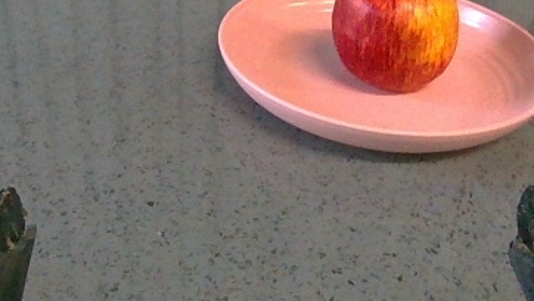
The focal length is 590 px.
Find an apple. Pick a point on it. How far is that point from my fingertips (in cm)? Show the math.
Where the fingertips would meet: pixel (259, 196), depth ≈ 10.2 cm
Apple: pixel (396, 25), depth ≈ 30.9 cm
Ahead = object depth - fingertip depth = 30.9 - 10.2 = 20.7 cm
Right of the fingertips ≈ 9.0 cm
Down from the fingertips ≈ -4.6 cm
Total distance = sqrt(ahead^2 + right^2 + down^2) = sqrt(20.7^2 + 9.0^2 + (-4.6)^2) = 23.0 cm
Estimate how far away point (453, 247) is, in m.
0.247
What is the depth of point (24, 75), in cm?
37.0
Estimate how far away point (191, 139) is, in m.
0.312
